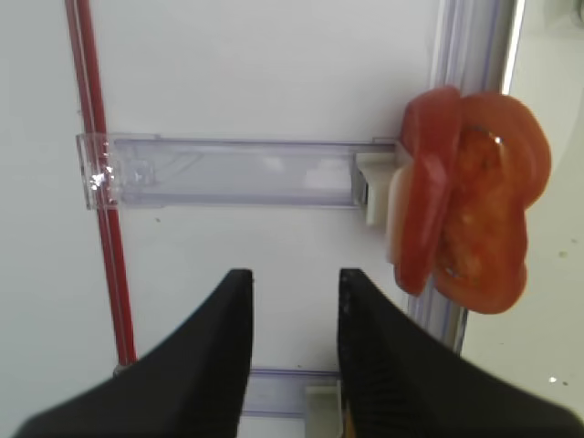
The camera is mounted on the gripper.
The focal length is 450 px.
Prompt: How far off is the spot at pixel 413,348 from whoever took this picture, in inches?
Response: 3.1 inches

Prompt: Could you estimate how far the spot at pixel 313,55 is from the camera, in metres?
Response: 0.203 metres

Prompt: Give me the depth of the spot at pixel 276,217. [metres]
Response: 0.232 metres

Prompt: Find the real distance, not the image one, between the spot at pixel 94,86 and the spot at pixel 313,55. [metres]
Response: 0.104 metres

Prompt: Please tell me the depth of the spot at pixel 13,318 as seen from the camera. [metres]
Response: 0.263 metres

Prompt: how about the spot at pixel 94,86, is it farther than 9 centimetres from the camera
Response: yes

